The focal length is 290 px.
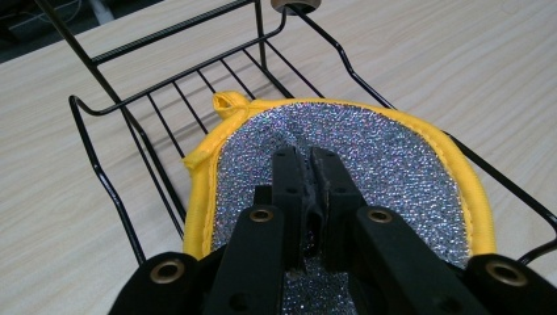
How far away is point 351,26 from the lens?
0.252 m

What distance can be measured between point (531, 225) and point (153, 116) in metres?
0.252

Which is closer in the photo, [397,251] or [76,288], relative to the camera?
[397,251]

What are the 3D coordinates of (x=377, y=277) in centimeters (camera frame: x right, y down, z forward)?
(2.1, 2.6, 6.0)

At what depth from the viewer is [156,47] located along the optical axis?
249mm

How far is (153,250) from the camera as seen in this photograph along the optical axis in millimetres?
164

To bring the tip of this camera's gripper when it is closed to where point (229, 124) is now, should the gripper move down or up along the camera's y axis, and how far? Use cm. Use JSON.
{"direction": "up", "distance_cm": 2.6}

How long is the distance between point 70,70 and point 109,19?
3.933ft

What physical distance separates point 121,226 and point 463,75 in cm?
26.5

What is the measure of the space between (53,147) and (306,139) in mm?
184

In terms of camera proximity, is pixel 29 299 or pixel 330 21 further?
pixel 330 21

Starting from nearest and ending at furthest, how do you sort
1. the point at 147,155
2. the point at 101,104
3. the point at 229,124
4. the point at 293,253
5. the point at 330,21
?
the point at 293,253, the point at 229,124, the point at 147,155, the point at 101,104, the point at 330,21

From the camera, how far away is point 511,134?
7.53 inches

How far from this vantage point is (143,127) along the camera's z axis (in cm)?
20.6

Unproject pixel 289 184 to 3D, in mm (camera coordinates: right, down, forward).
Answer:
(3, 8, 87)

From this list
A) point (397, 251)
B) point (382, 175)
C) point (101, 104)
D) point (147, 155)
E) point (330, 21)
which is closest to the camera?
point (397, 251)

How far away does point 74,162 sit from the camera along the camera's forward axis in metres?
0.196

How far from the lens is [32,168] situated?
194 millimetres

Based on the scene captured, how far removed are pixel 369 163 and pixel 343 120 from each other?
2.8cm

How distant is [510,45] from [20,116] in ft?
1.296

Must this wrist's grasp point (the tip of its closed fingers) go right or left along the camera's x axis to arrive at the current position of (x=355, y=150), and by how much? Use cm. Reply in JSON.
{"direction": "right", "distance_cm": 2.9}

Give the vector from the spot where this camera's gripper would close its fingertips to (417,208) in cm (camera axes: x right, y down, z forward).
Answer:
(5.0, 1.4, 0.9)

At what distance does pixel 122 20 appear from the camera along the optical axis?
0.273m

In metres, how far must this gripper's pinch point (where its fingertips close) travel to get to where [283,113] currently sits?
0.052

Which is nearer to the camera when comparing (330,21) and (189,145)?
(189,145)

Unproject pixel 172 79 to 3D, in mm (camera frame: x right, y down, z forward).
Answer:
(-67, -50, 180)

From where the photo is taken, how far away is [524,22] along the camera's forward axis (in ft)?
0.807
